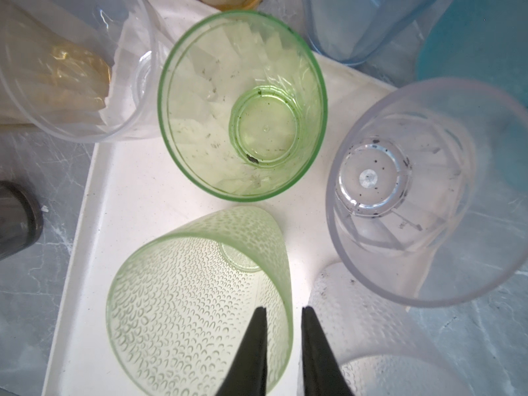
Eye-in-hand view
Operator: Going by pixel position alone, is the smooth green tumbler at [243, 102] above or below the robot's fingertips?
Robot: In the frame, the smooth green tumbler at [243, 102] is above the robot's fingertips.
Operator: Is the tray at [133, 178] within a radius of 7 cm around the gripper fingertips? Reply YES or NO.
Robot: NO
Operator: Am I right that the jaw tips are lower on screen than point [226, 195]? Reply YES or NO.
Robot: YES.
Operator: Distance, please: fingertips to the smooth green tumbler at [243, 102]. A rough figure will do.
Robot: The smooth green tumbler at [243, 102] is 5 in away.
